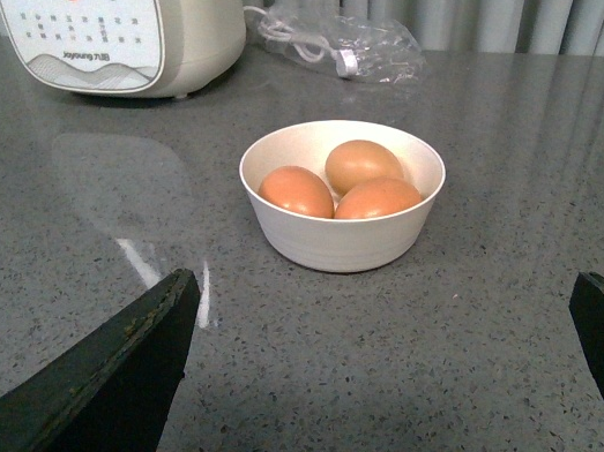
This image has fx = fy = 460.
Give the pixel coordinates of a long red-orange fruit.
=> No long red-orange fruit in view.
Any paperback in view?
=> No.
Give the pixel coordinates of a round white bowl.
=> column 342, row 227
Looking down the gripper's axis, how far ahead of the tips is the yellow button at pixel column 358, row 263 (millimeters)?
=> No yellow button visible.
